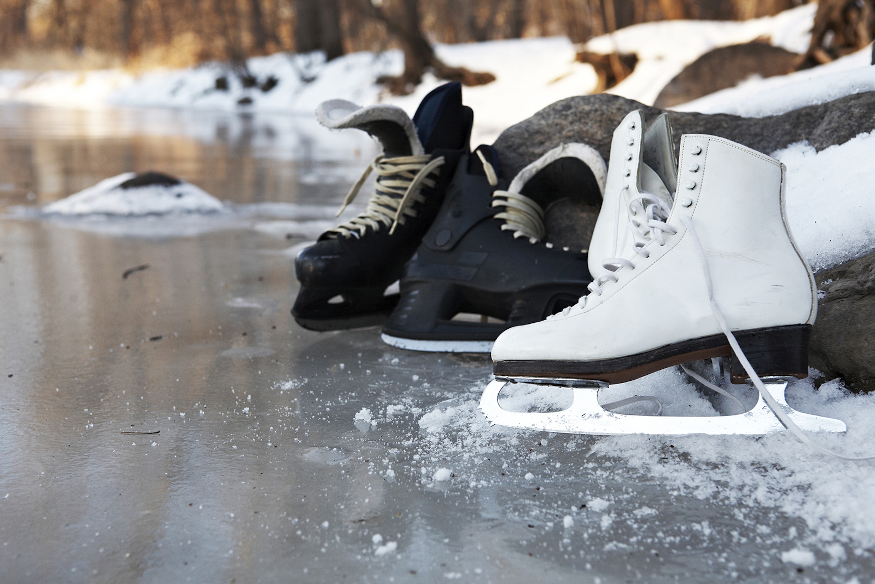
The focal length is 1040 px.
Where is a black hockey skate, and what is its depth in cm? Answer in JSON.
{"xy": [388, 211], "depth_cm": 107.0}
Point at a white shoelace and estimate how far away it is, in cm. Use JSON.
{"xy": [643, 234], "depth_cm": 80.7}
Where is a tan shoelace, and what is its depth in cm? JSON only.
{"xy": [390, 193], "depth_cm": 107.8}
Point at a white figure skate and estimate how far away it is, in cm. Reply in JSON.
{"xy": [677, 296], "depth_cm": 77.0}
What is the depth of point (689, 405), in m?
0.826
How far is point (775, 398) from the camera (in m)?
0.767
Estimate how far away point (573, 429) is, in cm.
77.6
